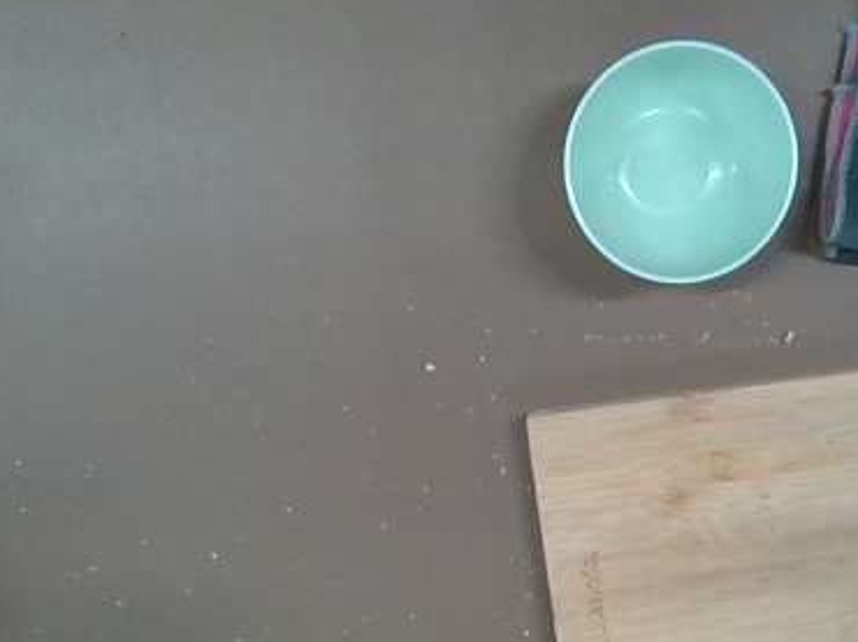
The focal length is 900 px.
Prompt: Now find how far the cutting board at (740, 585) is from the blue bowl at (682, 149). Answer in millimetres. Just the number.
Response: 257

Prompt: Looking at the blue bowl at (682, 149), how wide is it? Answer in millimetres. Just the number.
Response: 119

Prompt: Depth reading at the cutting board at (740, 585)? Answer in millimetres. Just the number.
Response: 542

